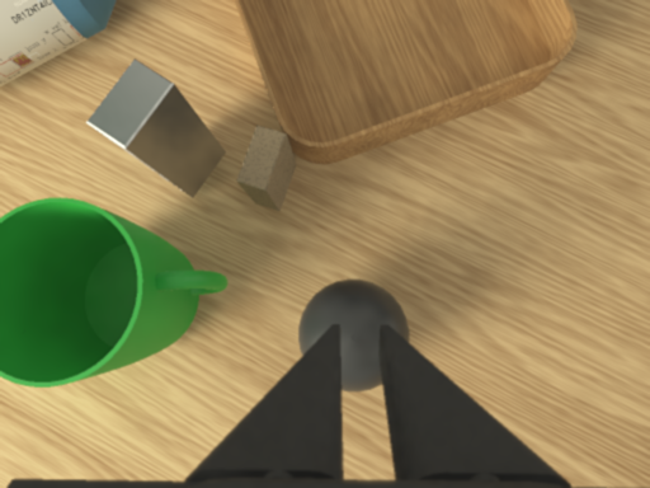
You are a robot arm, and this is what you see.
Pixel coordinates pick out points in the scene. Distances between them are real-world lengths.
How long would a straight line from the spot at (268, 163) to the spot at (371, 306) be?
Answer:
102 mm.
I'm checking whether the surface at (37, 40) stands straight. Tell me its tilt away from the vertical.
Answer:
11°.
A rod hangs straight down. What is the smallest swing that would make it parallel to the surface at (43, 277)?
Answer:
3°.
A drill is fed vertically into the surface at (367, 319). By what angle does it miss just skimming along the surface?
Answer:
69°.
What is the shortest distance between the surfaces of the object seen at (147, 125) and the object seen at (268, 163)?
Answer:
33 mm.
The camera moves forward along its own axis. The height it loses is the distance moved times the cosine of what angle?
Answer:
9°.
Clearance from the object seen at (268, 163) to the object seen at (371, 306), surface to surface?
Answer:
64 mm.
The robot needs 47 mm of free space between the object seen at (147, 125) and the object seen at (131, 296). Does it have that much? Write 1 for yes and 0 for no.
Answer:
0
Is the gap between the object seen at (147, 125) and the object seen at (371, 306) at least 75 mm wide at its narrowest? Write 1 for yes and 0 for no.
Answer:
1
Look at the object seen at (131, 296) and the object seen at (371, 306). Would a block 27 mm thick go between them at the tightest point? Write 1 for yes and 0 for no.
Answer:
1
